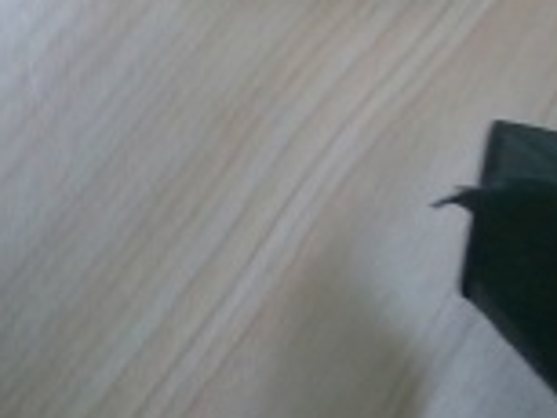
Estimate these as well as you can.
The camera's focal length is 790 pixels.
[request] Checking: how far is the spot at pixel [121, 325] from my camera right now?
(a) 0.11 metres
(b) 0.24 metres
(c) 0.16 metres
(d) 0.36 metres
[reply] a
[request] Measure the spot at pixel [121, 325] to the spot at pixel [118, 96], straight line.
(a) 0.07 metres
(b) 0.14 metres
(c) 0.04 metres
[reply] c
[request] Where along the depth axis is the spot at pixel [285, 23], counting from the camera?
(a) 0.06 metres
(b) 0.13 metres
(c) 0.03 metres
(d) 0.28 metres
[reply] b
